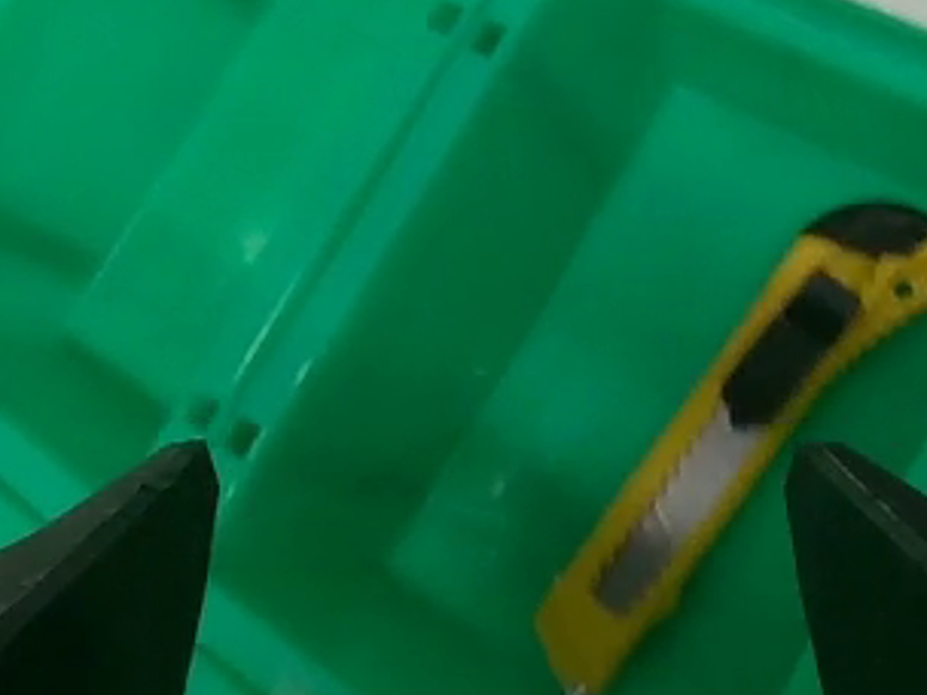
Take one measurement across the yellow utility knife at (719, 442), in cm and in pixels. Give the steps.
Real span ≈ 12.5 cm
Edge pixels: (544, 645), (919, 212)
Span in the image = √((919 − 544)² + (645 − 212)²) = 573 px
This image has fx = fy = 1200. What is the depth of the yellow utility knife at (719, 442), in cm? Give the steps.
Distance = focal length × real span / span in the image = 1200 × 12.5 / 573 = 26.2 cm
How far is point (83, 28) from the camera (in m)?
0.294
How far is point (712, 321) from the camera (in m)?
0.277
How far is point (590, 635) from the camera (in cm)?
26.0
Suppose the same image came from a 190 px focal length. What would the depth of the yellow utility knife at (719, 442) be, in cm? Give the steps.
Distance = focal length × real span / span in the image = 190 × 12.5 / 573 = 4.1 cm
